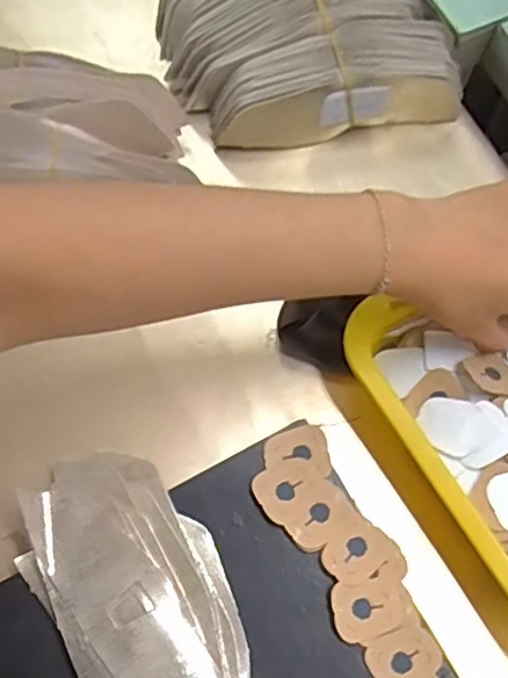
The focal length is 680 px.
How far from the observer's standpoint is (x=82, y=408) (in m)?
0.434

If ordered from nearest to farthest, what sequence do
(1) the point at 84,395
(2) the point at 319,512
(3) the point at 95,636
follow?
(3) the point at 95,636 < (2) the point at 319,512 < (1) the point at 84,395

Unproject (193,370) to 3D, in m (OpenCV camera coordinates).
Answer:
(-0.040, 0.022, 0.450)

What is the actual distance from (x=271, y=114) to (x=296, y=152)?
0.041 meters

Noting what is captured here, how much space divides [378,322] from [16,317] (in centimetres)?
22.0

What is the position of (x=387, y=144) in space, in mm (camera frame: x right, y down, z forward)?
(97, -138, 523)

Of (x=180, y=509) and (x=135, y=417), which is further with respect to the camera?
(x=135, y=417)

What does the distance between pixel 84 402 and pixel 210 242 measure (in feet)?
0.543

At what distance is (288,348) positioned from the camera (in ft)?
1.483

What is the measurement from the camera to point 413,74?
484 mm

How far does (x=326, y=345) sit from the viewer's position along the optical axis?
0.445 meters

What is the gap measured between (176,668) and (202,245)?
0.211 meters

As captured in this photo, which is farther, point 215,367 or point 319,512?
point 215,367

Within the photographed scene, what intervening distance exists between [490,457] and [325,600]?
131mm

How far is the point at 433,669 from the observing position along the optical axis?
0.356m

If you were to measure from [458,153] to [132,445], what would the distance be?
316 millimetres

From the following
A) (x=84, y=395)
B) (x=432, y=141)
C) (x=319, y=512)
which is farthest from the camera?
(x=432, y=141)

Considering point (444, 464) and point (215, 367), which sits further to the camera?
point (215, 367)

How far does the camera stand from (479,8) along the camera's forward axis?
523 millimetres

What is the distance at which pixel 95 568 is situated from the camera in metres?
0.354

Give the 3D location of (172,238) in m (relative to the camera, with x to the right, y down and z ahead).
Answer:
(-0.037, -0.044, 0.316)

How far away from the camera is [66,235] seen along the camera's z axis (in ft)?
0.964

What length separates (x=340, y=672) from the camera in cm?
35.8
